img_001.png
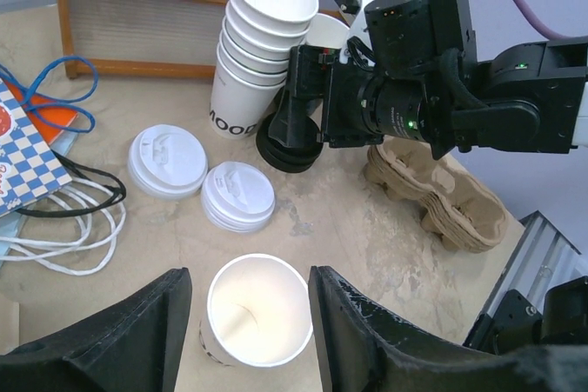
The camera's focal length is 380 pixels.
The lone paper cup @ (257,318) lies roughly 256mm from the fingertips.
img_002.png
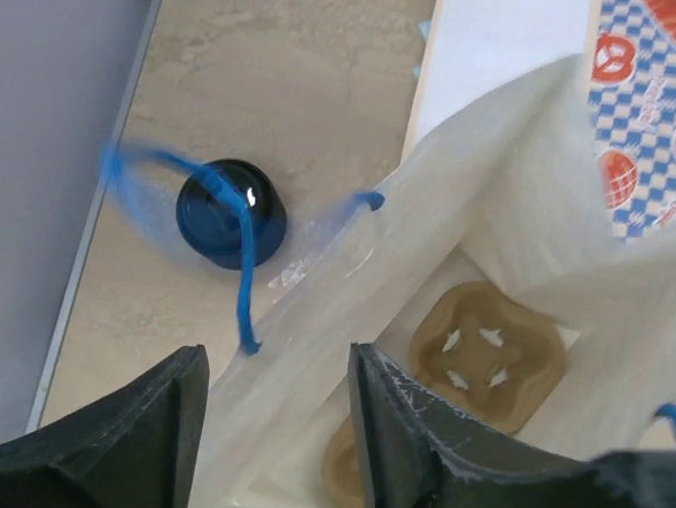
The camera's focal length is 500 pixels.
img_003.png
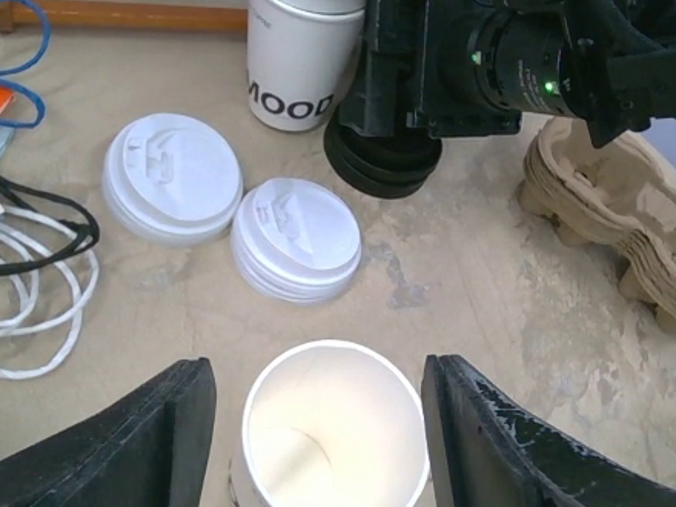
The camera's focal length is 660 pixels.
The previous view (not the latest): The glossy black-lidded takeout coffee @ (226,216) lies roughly 278mm from the fingertips.
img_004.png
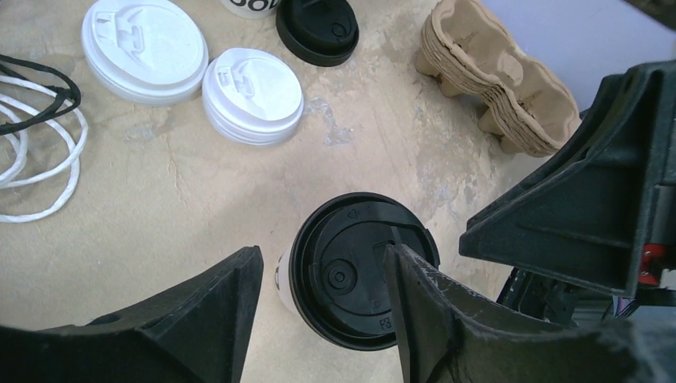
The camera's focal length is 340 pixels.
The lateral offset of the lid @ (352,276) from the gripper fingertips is 12mm right.
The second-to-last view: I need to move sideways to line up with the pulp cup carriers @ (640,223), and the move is 222mm right.
